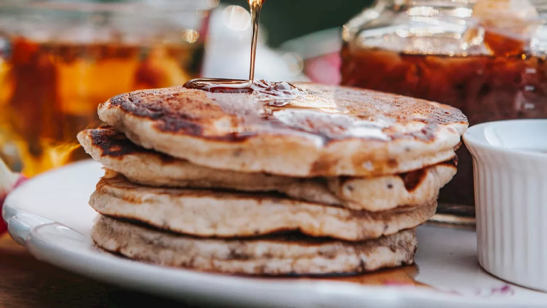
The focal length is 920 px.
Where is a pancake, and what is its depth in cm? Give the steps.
Pixel: (263, 182)
Endpoints: (83, 146), (436, 196)
Size in the image = √((436 − 83)² + (196 − 146)²) = 357 px
True size ≈ 10.7 cm
Depth = focal length × true size ÷ size in the image = 920 × 10.7 ÷ 357 = 27.6 cm
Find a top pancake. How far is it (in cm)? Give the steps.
Pixel: (290, 130)
Endpoints: (101, 119), (459, 138)
Size in the image = √((459 − 101)² + (138 − 119)²) = 359 px
True size ≈ 10.6 cm
Depth = focal length × true size ÷ size in the image = 920 × 10.6 ÷ 359 = 27.2 cm
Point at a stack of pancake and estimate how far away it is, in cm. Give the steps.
Pixel: (269, 179)
Endpoints: (97, 185), (455, 171)
Size in the image = √((455 − 97)² + (185 − 171)²) = 358 px
True size ≈ 10.7 cm
Depth = focal length × true size ÷ size in the image = 920 × 10.7 ÷ 358 = 27.5 cm
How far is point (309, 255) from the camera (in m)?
0.275
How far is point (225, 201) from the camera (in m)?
0.270
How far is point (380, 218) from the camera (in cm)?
28.4
